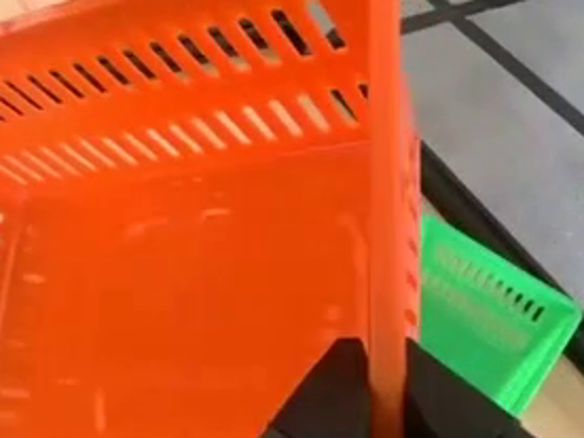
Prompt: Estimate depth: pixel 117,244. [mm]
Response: about 206 mm

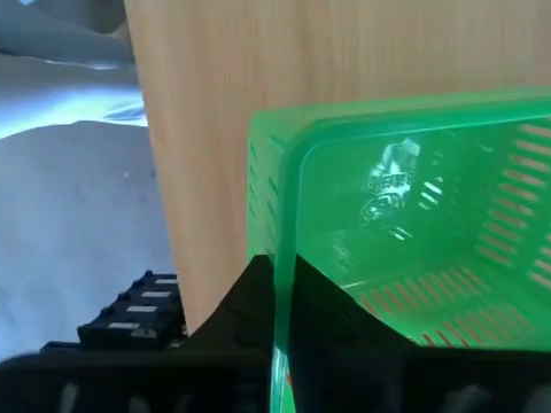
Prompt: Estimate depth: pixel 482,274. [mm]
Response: about 193 mm

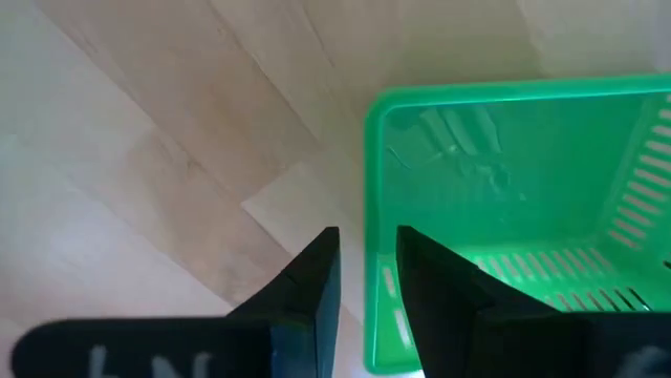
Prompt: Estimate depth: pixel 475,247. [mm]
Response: about 178 mm

